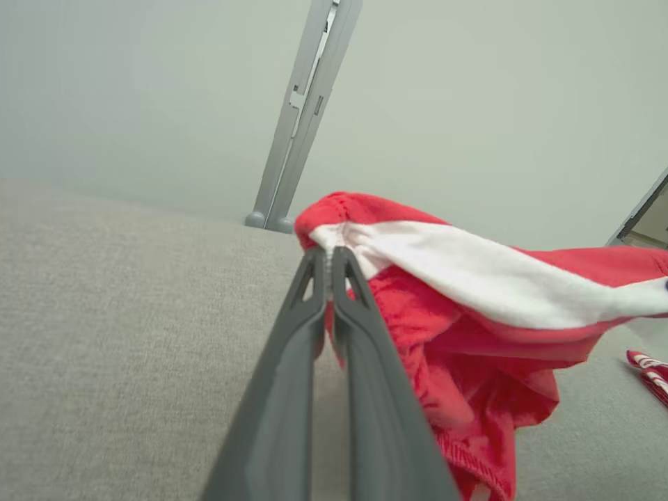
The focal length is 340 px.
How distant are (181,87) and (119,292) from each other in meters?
0.45

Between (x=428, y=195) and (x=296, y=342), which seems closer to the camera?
(x=296, y=342)

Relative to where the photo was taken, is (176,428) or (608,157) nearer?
(176,428)

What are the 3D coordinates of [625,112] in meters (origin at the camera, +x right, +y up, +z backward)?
(0.680, 0.322, -0.782)

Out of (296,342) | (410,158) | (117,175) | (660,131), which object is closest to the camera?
(296,342)

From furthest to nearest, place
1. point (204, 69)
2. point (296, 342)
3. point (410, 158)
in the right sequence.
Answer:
point (410, 158), point (204, 69), point (296, 342)

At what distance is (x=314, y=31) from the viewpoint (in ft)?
1.81

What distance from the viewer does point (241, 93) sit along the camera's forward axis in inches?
22.79

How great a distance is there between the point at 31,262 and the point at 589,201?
1.14m

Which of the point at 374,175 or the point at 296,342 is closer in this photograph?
the point at 296,342

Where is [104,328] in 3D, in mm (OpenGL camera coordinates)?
(-148, -50, -213)

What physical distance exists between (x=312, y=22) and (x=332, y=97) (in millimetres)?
124

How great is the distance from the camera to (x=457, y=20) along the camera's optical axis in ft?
1.94

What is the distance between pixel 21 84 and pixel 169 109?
0.23 metres

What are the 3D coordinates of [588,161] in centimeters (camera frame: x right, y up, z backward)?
(62.6, 21.9, -83.7)

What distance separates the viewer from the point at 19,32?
0.46 metres

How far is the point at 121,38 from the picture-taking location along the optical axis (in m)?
0.49

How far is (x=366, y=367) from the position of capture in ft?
0.22

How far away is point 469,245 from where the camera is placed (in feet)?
0.38

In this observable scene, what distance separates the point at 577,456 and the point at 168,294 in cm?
35.0

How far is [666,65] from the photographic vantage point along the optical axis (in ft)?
2.41

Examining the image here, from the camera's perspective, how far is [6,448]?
0.476 feet

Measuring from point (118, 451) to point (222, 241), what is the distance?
8.64 inches
